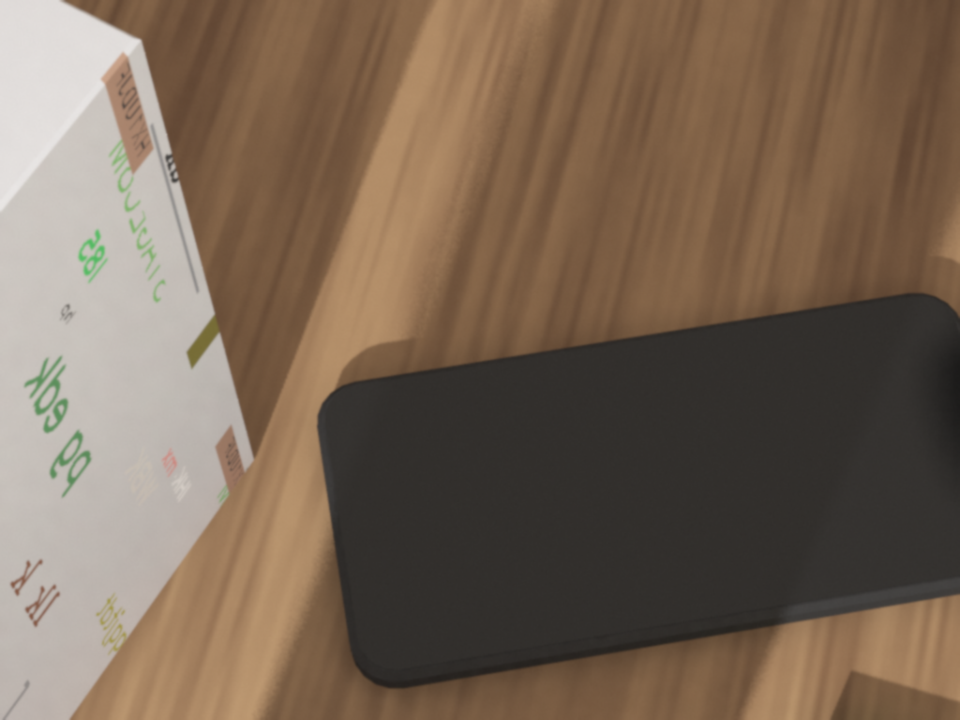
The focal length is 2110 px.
### What depth would a depth sensor at the camera report for the phone at [646, 489]? No need to be exact.
About 474 millimeters.

### What distance is there between the point at [209, 254] and the phone at [646, 489]? No need to be exact.
~123 millimeters

### For this image, determine the depth of the point at [306, 381]. No need to be exact.
498 millimeters from the camera.

### Work out how far the point at [929, 568] is from the camera's viewpoint. No need to be exact.
The camera is 465 millimeters from the point at [929, 568].

### Does the camera see the point at [390, 187] from a shorter distance than the point at [6, 604]?
No.

### Measure how far the point at [794, 312] and the point at [929, 568] are from each other. No need to be exact.
The distance is about 70 millimeters.

